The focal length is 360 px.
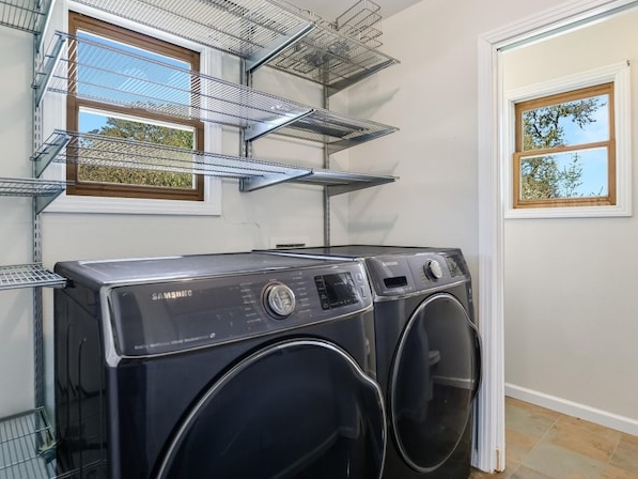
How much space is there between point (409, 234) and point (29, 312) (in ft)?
5.58

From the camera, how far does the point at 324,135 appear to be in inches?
83.1

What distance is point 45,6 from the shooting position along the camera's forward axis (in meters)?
1.06

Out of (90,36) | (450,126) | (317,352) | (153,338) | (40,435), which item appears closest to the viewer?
(153,338)

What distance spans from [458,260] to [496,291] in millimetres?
297

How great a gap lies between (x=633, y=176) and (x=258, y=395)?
95.2 inches

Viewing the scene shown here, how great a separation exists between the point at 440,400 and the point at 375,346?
1.45ft

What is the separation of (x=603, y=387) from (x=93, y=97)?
2.93 meters

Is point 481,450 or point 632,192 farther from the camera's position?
point 632,192

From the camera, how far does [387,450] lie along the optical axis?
1171mm

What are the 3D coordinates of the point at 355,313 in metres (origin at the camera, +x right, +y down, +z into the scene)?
(0.10, 0.21, 1.00)

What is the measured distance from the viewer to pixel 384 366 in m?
1.14

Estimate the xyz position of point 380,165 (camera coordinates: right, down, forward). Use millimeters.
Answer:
(368, -441, 2141)

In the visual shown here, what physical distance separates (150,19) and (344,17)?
3.37ft

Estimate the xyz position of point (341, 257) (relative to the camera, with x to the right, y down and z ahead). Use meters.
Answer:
(0.08, 0.06, 1.27)

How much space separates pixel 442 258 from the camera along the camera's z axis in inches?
58.6

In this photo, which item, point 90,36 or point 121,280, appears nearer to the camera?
point 121,280

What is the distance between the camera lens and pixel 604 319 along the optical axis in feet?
7.15

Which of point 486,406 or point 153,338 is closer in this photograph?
point 153,338

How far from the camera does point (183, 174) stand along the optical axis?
67.4 inches

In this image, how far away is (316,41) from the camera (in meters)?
1.73

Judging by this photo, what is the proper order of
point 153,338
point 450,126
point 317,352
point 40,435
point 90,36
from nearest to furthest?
1. point 153,338
2. point 317,352
3. point 40,435
4. point 90,36
5. point 450,126

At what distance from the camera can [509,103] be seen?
2.57 m
